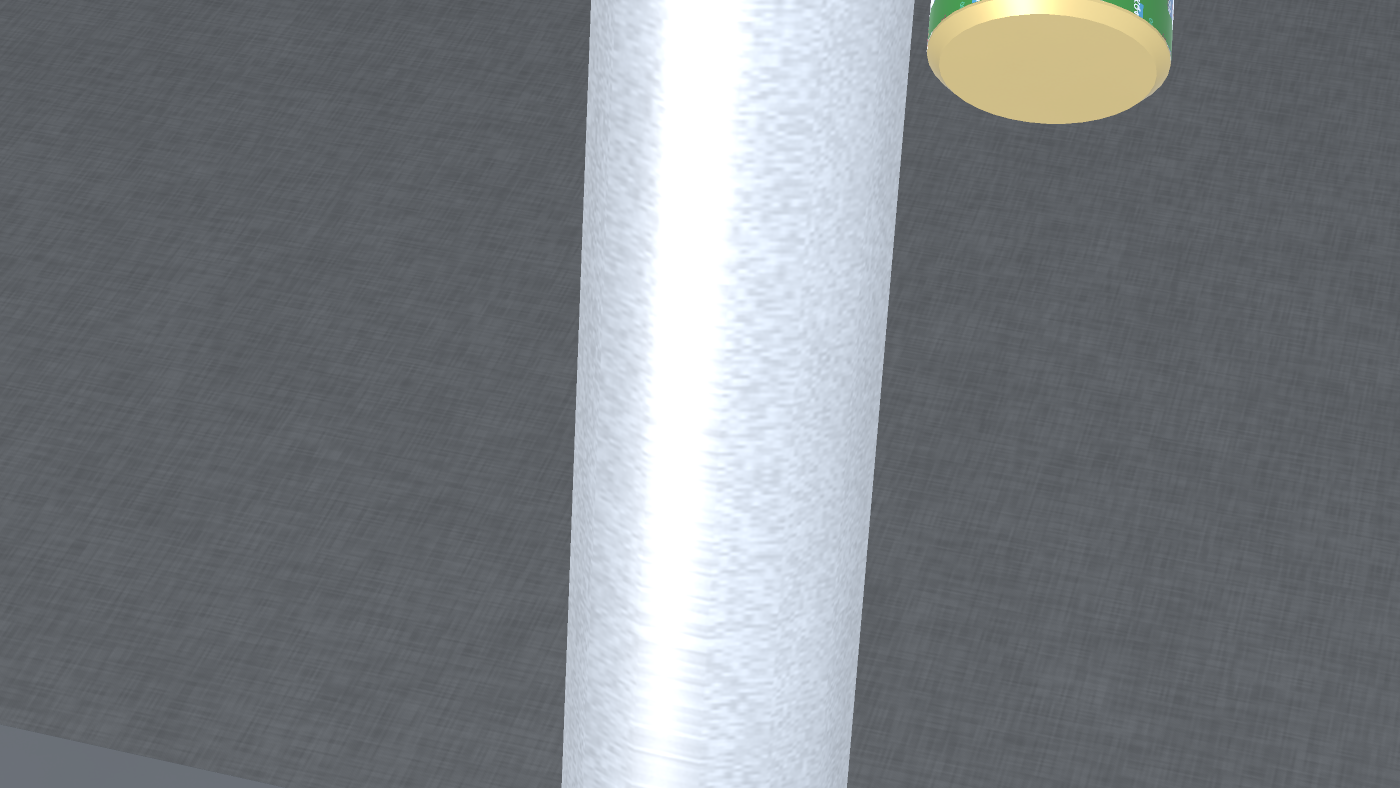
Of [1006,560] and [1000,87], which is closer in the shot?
[1000,87]

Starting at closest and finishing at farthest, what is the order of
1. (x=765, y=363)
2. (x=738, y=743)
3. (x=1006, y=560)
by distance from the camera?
(x=765, y=363) → (x=738, y=743) → (x=1006, y=560)

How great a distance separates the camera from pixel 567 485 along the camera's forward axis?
7.372 feet

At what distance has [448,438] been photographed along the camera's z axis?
228.8cm

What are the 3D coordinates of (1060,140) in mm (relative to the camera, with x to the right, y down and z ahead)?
(297, -209, 2607)

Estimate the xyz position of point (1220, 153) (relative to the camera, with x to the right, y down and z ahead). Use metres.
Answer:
(0.427, -0.197, 2.593)

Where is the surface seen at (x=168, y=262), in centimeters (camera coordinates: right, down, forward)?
(-41.4, -10.2, 245.9)

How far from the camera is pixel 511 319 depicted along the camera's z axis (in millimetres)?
2404

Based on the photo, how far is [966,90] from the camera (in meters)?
0.977

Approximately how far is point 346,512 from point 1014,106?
1.298m

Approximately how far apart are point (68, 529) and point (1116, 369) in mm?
776

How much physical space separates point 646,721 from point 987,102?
0.509 m

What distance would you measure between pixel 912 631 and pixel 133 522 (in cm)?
55.0

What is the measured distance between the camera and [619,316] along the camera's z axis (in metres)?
0.478

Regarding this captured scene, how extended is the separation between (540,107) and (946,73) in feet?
5.546

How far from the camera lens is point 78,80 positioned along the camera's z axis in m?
2.668

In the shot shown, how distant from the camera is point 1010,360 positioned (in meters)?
2.368

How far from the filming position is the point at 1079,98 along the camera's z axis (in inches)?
38.36

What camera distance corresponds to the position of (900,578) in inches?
85.45

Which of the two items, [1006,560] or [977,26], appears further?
[1006,560]

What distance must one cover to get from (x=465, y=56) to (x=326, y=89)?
0.126 m

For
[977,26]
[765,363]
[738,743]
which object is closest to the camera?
[765,363]

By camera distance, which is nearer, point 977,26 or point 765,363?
point 765,363
